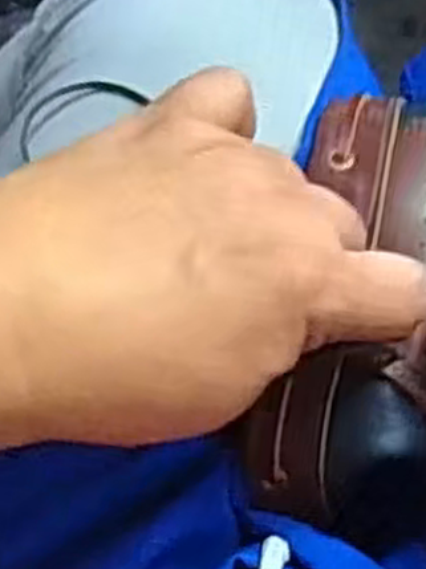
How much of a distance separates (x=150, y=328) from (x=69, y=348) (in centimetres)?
2.0

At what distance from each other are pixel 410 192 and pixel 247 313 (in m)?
0.100

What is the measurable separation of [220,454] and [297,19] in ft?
0.577

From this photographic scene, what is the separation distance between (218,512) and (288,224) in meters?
0.102

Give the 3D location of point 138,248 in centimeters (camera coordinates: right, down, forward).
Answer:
(-1.7, -0.8, 25.2)

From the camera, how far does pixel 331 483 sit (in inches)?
12.58

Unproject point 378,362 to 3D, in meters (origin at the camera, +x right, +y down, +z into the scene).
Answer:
(0.049, 0.023, 0.309)

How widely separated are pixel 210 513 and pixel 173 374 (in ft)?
0.274

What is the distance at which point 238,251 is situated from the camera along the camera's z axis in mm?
257

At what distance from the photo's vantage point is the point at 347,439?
1.038 feet

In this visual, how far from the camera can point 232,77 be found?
0.985ft

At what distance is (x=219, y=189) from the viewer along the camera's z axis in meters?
0.264

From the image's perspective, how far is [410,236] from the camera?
12.81 inches

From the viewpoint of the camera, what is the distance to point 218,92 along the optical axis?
0.298m

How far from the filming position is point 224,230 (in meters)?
0.259

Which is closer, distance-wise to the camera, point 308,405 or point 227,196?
point 227,196

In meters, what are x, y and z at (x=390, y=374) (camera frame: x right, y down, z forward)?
(0.053, 0.027, 0.312)

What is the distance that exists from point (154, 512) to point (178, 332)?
8.6 cm

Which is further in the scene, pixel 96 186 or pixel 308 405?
pixel 308 405

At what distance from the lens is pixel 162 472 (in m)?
0.315
